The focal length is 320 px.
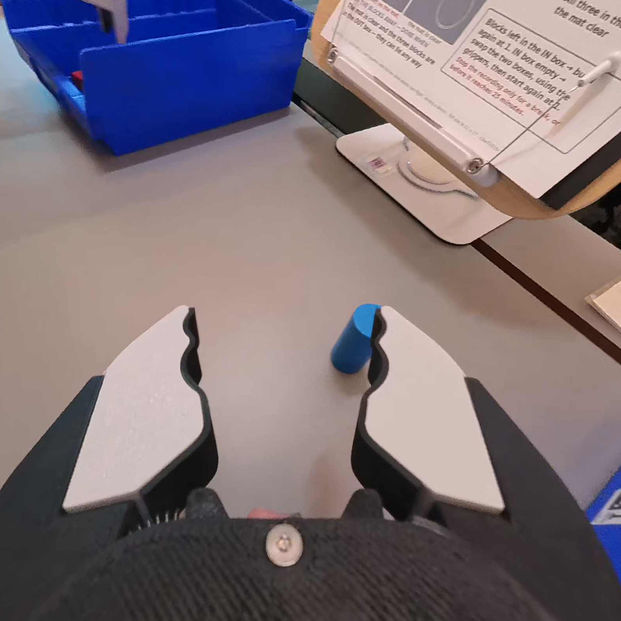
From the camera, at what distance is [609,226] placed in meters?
1.766

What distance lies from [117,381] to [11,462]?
18.1 centimetres

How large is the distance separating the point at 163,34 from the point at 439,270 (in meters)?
0.516

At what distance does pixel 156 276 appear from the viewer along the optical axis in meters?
0.274

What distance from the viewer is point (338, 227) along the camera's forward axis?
0.358m

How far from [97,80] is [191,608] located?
392 mm

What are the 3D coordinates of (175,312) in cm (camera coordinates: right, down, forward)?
(-5.2, 0.1, 11.5)

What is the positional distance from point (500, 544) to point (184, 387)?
0.074 metres

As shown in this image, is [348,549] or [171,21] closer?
[348,549]

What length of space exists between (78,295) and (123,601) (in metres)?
0.273

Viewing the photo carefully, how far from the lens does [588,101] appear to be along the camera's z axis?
0.796 ft

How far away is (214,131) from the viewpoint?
1.352 feet

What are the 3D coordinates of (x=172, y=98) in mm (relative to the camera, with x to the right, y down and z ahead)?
(-155, -231, 345)

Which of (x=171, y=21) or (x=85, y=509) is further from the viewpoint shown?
(x=171, y=21)

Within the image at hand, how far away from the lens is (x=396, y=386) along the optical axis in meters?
0.086

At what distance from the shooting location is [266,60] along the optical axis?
15.59 inches

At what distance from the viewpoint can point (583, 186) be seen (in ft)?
0.809

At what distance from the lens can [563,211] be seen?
0.843 ft

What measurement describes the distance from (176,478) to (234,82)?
1.480 feet

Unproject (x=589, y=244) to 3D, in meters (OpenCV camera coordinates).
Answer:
(0.343, -0.079, 0.431)
